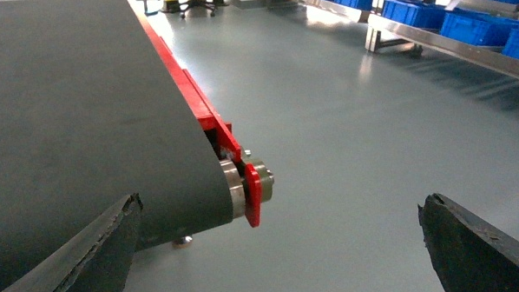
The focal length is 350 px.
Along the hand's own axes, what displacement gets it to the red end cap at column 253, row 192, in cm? Measured from the fingertips in the end effector's frame, the red end cap at column 253, row 192 lies 0.5 cm to the left, 24.2 cm down and 28.3 cm forward.
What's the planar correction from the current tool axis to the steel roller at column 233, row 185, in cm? Shift 3.2 cm to the left and 23.5 cm down.
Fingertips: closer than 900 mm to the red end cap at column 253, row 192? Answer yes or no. yes
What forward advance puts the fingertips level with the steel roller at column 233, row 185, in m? Still 0.288 m.
